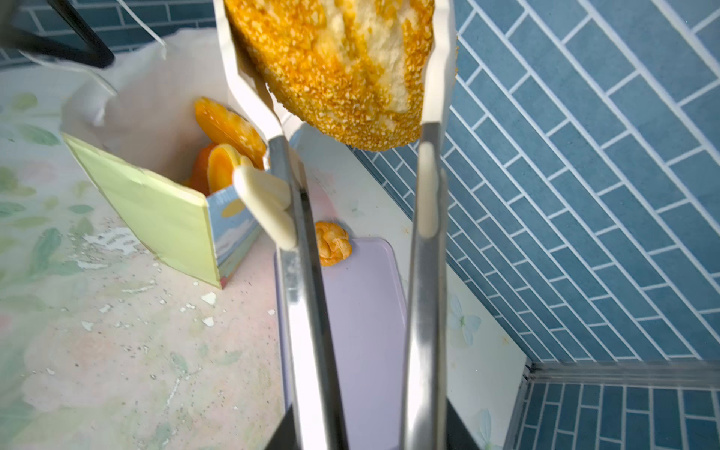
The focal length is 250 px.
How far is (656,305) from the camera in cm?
45.9

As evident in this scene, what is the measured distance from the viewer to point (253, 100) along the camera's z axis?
86mm

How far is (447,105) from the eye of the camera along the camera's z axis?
0.252ft

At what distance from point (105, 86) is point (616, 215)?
0.685 metres

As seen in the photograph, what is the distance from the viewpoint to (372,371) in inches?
19.19

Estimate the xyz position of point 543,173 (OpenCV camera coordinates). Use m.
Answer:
(0.321, -0.106, 0.459)

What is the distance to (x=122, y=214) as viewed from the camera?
285 mm

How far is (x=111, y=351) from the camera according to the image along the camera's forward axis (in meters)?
0.348

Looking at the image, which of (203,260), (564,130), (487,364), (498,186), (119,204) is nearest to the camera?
(119,204)

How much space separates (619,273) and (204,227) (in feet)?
2.202

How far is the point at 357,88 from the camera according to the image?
0.317ft

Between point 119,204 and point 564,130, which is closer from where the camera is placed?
point 119,204

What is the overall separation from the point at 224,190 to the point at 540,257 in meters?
0.593

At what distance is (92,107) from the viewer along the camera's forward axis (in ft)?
0.708

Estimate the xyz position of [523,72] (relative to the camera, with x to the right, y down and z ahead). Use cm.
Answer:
(25.2, -24.5, 40.6)

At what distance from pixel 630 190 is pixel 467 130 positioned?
0.886ft

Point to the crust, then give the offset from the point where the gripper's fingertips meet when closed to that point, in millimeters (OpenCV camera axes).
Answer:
[330,77], offset (-12, -104, -2)

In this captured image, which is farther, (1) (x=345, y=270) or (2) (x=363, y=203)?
(2) (x=363, y=203)
